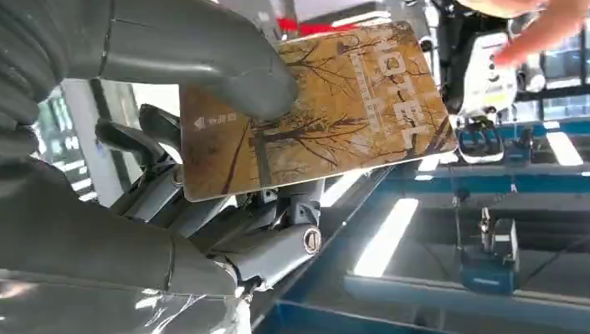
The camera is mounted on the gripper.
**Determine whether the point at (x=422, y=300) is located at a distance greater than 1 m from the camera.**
Yes

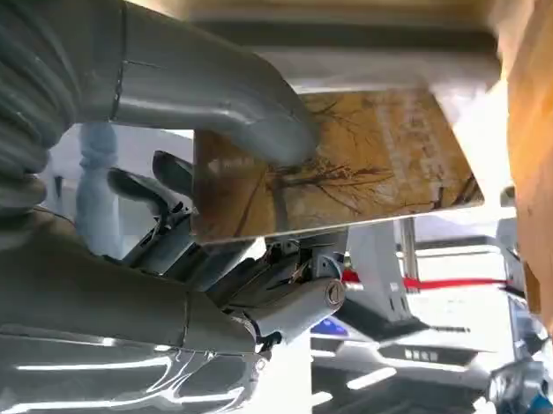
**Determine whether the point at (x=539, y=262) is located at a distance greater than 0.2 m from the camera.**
No

